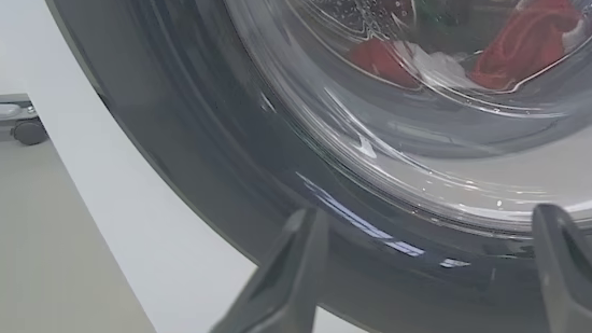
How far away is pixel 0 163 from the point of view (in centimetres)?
103.6

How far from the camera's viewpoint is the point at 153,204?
15.79 inches

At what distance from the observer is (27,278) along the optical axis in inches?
31.08

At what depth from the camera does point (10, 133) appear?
1117mm

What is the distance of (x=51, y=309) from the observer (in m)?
0.733

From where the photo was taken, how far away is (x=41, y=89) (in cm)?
36.0

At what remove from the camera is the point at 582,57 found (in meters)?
0.340

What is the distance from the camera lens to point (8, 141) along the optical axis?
109.4 centimetres
